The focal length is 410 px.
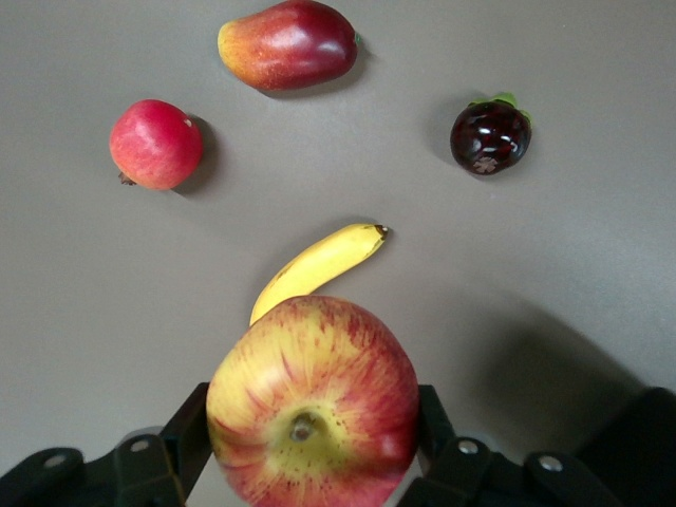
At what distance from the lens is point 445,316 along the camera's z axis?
399 millimetres

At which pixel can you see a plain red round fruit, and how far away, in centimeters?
(156, 143), 34.9 centimeters

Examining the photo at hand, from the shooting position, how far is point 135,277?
454 millimetres

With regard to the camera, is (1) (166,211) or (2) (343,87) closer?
(2) (343,87)

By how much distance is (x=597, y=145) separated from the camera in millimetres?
346

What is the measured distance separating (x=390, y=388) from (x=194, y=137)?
32.6 centimetres

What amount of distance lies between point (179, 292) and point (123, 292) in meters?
0.070

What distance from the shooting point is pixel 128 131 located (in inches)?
13.72

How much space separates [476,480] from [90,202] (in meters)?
0.481

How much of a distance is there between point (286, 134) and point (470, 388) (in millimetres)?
309

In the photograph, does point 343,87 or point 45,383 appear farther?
point 45,383

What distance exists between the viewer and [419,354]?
1.350 ft

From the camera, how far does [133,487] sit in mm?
88

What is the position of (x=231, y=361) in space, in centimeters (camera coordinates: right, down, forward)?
(-3.5, 3.3, 13.0)

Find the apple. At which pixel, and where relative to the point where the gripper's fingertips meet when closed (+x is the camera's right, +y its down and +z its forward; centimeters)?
(314, 407), offset (0.2, -1.8, -4.2)

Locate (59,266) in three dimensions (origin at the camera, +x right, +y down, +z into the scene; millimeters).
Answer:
(-326, 10, 469)

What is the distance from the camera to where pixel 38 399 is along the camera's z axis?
0.512m

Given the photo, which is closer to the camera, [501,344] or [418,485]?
[418,485]

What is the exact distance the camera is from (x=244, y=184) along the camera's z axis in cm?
41.1
